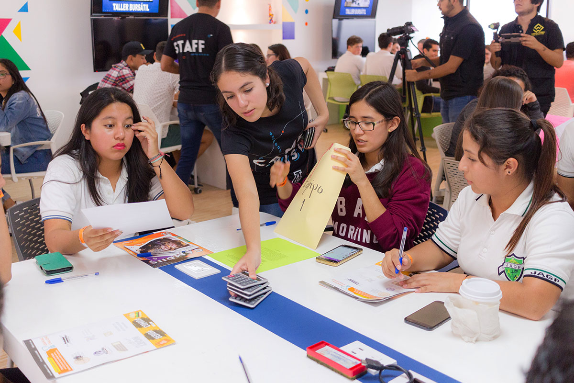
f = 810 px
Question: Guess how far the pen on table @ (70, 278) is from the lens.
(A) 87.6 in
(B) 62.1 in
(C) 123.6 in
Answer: A

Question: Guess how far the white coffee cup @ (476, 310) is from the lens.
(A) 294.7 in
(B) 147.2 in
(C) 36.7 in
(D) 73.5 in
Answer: D

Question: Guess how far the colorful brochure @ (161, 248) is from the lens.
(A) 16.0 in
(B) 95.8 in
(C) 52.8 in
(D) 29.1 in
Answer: B

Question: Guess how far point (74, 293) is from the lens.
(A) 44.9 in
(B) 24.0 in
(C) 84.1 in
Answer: C

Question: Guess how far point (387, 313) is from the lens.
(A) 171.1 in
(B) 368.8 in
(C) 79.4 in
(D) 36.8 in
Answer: C

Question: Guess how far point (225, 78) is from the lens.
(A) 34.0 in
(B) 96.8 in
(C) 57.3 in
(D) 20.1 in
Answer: B

